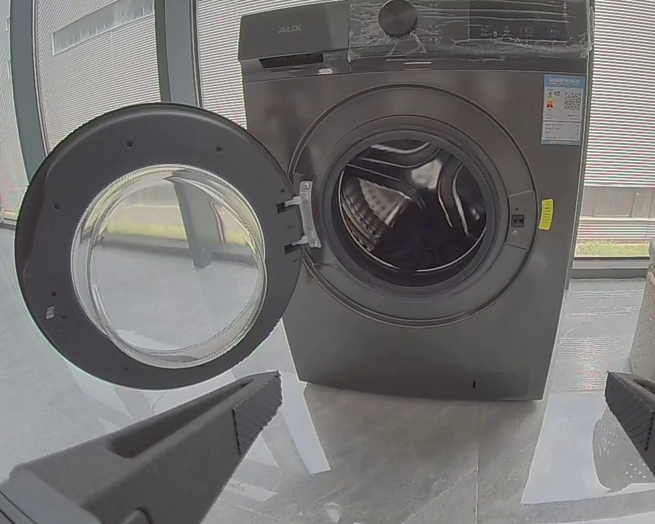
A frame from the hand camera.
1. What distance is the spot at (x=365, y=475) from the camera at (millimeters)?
660 mm
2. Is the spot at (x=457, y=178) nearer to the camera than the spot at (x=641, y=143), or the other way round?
the spot at (x=457, y=178)
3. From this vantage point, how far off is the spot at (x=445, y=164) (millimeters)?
529 mm
